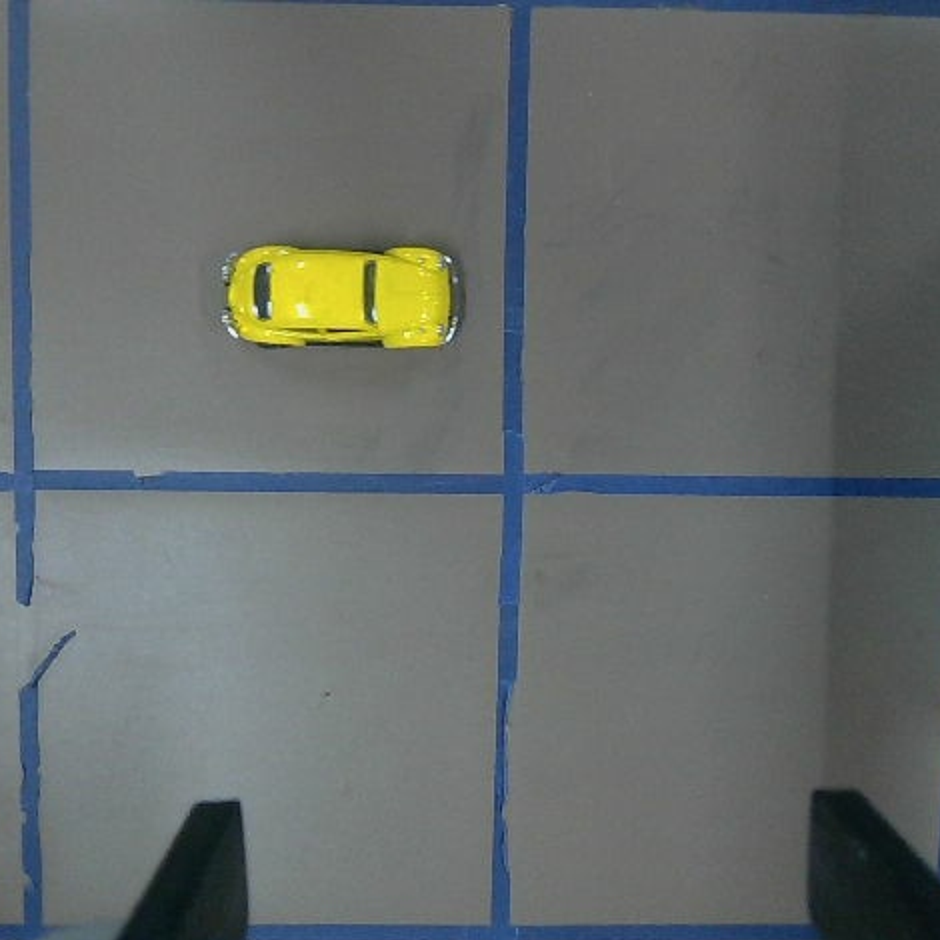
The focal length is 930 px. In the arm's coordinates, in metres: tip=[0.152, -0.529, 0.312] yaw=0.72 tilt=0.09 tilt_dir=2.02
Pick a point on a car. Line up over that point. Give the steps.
Car: at (291, 299)
Where the gripper would land: (462, 581)
Gap right in the picture: about -0.078 m
Gap up in the picture: about 0.139 m
Picture right, in the arm's axes = (cos(yaw), sin(yaw)) = (cos(0.72), sin(0.72)) = (0.752, 0.659)
Picture up, in the arm's axes = (-sin(yaw), cos(yaw)) = (-0.659, 0.752)
Move = gap right * picture right + gap up * picture up = -0.078 * (0.752, 0.659) + 0.139 * (-0.659, 0.752) = (-0.150, 0.053) m
Goal = tip + move = (0.152, -0.529) + (-0.150, 0.053) = (0.002, -0.476) m
Length of the move = sqrt((-0.150)^2 + 0.053^2) = 0.159 m
Lined up before moving (within 0.02 m)? 0.159 >= 0.02, so no
